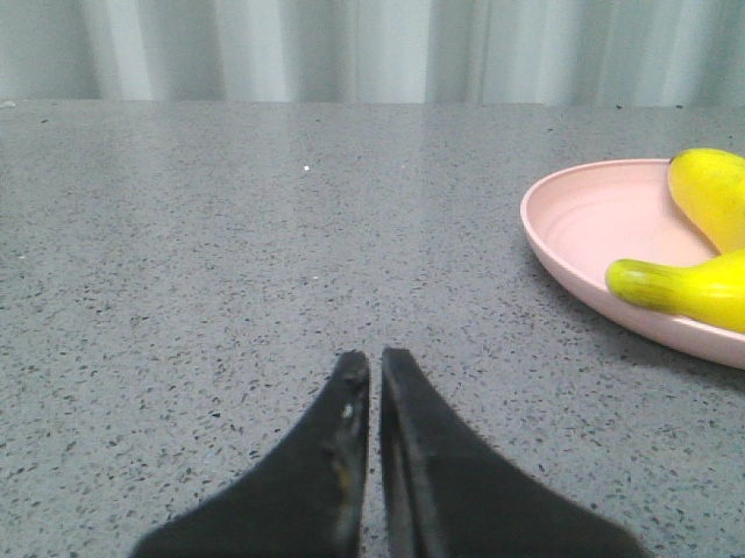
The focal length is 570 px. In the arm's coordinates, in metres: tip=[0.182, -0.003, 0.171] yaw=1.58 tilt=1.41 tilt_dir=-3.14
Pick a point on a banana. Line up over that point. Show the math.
Banana: pixel (704, 177)
Where the gripper would land: below the picture
Gap right in the picture ≈ 0.179 m
Gap up in the picture ≈ 0.201 m
Picture right, in the arm's axes = (cos(yaw), sin(yaw)) = (cos(1.58), sin(1.58)) = (-0.009, 1.000)
Picture up, in the arm's axes = (-sin(yaw), cos(yaw)) = (-1.000, -0.009)
Move = gap right · picture right + gap up · picture up = 0.179 · (-0.009, 1.000) + 0.201 · (-1.000, -0.009) = (-0.203, 0.177) m
New position = tip + move = (0.182, -0.003) + (-0.203, 0.177) = (-0.021, 0.174) m
Distance to move = √((-0.203)² + 0.177²) = 0.269 m
Lined up before moving (within 0.02 m)? 0.269 ≥ 0.02, so no
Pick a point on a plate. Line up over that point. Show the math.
Plate: pixel (596, 214)
Where the gripper would land: below the picture
Gap right in the picture ≈ 0.139 m
Gap up in the picture ≈ 0.225 m
Picture right, in the arm's axes = (cos(yaw), sin(yaw)) = (cos(1.58), sin(1.58)) = (-0.009, 1.000)
Picture up, in the arm's axes = (-sin(yaw), cos(yaw)) = (-1.000, -0.009)
Move = gap right · picture right + gap up · picture up = 0.139 · (-0.009, 1.000) + 0.225 · (-1.000, -0.009) = (-0.226, 0.137) m
New position = tip + move = (0.182, -0.003) + (-0.226, 0.137) = (-0.044, 0.134) m
Distance to move = √((-0.226)² + 0.137²) = 0.264 m
Lined up before moving (within 0.02 m)? 0.264 ≥ 0.02, so no
